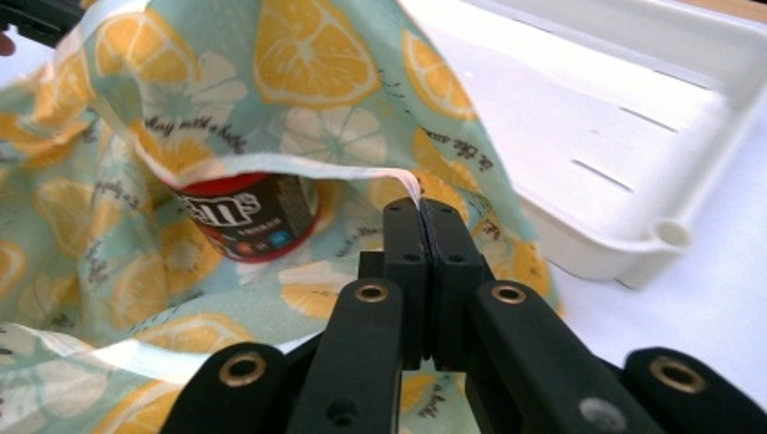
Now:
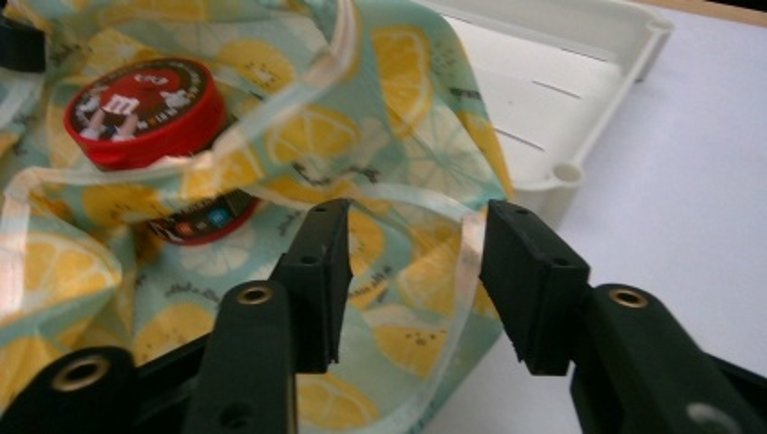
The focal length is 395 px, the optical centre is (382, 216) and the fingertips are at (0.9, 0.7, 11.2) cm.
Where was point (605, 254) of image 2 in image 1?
[701, 334]
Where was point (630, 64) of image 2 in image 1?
[746, 97]
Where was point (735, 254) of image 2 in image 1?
out of view
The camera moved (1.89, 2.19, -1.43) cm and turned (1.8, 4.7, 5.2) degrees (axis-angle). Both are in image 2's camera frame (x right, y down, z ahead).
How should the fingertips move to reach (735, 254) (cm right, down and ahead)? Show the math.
Match in image 1: out of view, so can't triangulate
Estimated depth ≈ 19.1 cm
Right of the camera ≈ 17.3 cm
Down from the camera ≈ 1.8 cm
Offset = (right, down, depth) − fingertips = (17.3, 1.8, 19.1) − (0.9, 0.7, 11.2) = (16.4, 1.1, 7.9) cm
Between the fingers? no
